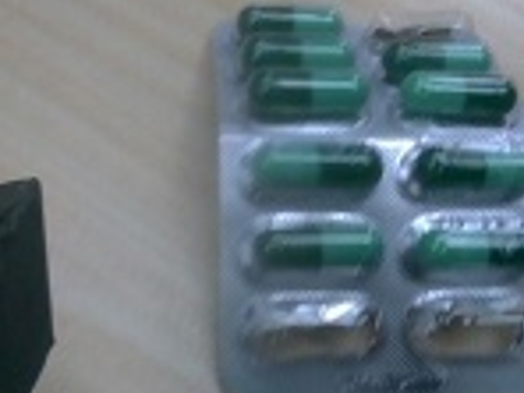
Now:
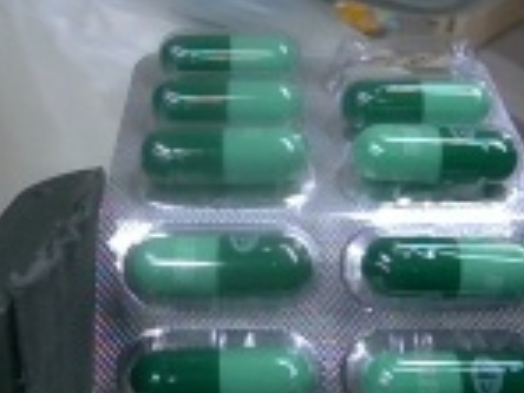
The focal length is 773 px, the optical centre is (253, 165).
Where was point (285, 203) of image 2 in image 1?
moved
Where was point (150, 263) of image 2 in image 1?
moved
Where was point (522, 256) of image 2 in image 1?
moved
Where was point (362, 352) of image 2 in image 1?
moved
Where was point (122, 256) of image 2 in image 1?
moved
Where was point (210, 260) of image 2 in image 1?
moved
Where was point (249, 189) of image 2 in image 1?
moved
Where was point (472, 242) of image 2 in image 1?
moved
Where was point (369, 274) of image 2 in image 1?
moved
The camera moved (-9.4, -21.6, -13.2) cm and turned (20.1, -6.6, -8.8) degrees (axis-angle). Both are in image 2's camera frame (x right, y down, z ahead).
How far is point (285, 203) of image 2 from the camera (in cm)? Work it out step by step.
Same point in image 1: it moved, so can't triangulate
Depth by eye ≈ 9.3 cm
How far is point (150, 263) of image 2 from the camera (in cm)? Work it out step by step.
Same point in image 1: it moved, so can't triangulate
Depth by eye ≈ 8.7 cm
